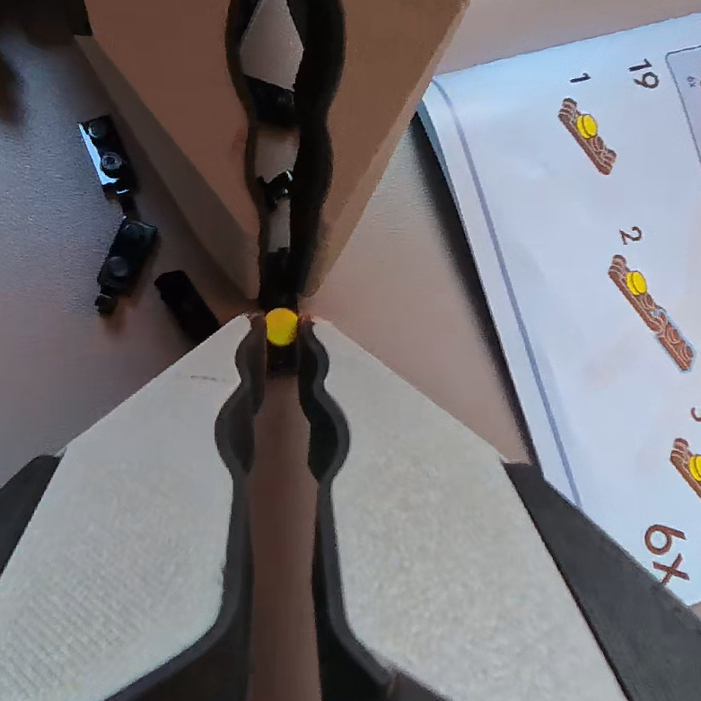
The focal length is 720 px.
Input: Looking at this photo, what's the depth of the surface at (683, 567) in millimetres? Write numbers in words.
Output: One hundred sixty-five millimetres.
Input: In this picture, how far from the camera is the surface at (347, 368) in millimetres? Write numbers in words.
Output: One hundred sixteen millimetres.
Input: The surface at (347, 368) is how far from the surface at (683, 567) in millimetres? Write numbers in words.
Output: Ninety-nine millimetres.
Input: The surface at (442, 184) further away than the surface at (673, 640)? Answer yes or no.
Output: Yes.
